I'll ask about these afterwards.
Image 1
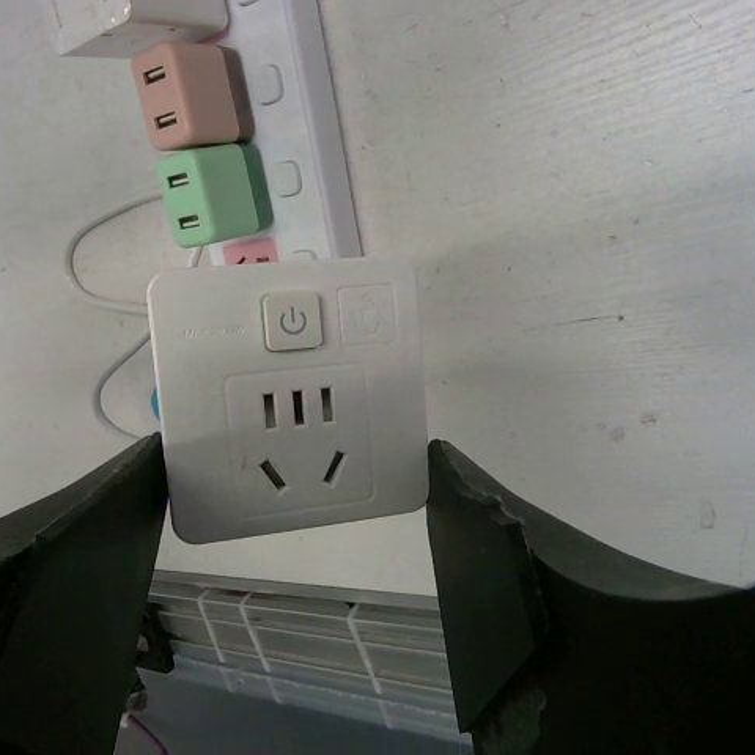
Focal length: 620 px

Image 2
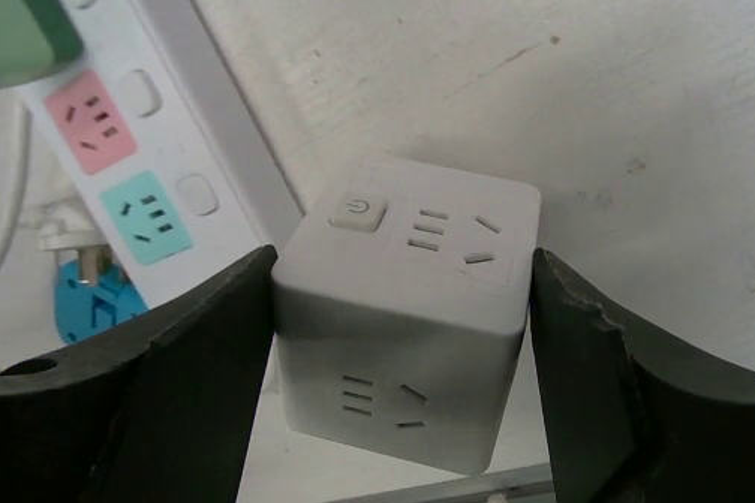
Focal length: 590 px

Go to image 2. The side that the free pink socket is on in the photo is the left.
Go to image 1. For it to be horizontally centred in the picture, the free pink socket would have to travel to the right.
